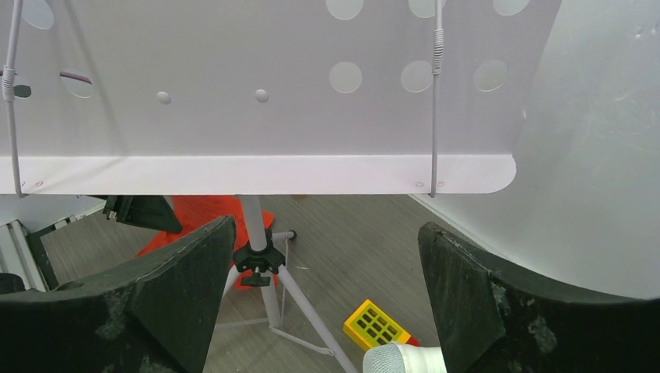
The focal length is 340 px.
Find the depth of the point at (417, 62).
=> The camera is 19.4 centimeters from the point at (417, 62).
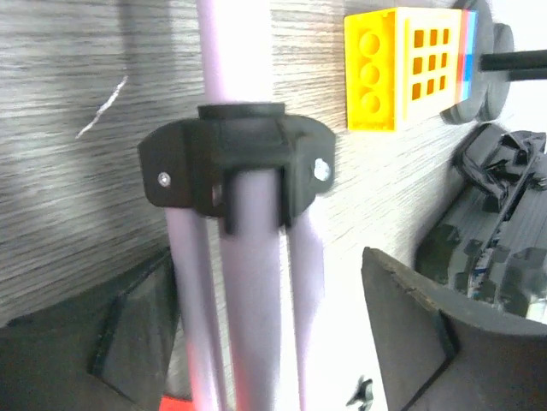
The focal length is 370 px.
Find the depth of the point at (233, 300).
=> The camera is 10.8 centimeters from the point at (233, 300).
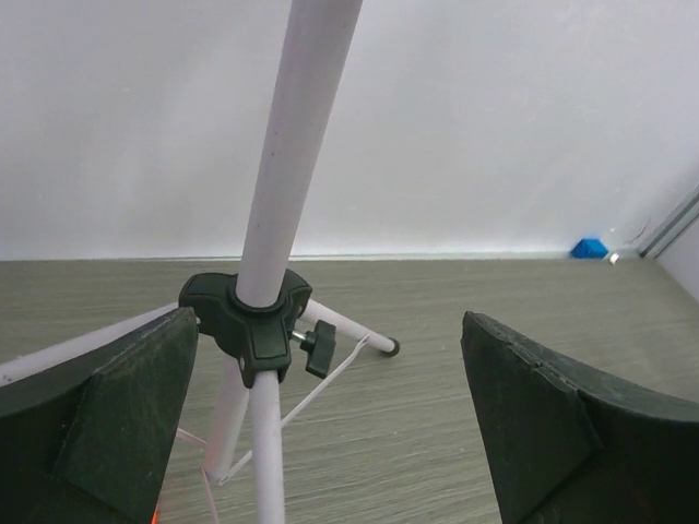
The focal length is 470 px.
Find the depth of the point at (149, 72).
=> The camera is 40.2 centimeters from the point at (149, 72).
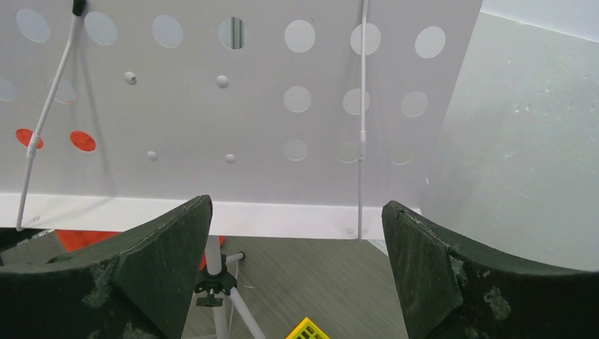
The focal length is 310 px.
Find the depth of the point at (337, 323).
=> The camera is 65.0 centimeters from the point at (337, 323).
